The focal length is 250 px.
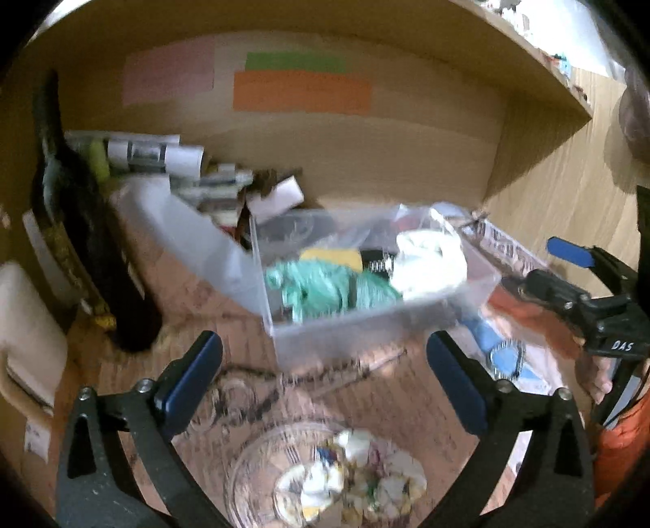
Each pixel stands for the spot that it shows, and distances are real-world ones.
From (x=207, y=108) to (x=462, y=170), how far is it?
18.74 inches

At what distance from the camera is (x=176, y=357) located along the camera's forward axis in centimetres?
20.2

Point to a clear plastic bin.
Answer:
(366, 333)

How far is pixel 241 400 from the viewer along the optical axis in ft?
0.593

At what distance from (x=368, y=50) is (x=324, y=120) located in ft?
0.452

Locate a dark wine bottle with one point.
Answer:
[89,252]

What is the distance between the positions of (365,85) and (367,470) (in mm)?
448

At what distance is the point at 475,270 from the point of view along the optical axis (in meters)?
0.269

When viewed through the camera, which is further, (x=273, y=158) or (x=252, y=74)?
(x=273, y=158)

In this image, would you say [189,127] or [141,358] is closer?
[141,358]

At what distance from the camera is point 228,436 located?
0.151 m

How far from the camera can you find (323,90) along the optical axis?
0.300 m

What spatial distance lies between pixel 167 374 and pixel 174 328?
7.56 inches

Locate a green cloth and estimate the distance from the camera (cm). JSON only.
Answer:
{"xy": [325, 288], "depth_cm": 18.4}

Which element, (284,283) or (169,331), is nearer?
(284,283)

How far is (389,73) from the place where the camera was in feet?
0.970

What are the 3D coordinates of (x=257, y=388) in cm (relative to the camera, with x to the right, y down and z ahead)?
(-5.8, 10.9, 19.2)

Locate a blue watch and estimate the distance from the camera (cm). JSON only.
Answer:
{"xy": [504, 358], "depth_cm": 22.1}

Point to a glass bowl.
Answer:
[333,479]

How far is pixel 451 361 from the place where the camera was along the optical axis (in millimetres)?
83

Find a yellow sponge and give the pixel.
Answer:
(333, 258)

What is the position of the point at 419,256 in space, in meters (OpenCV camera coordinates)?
(0.094, -0.006, 0.237)

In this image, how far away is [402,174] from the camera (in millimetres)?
414
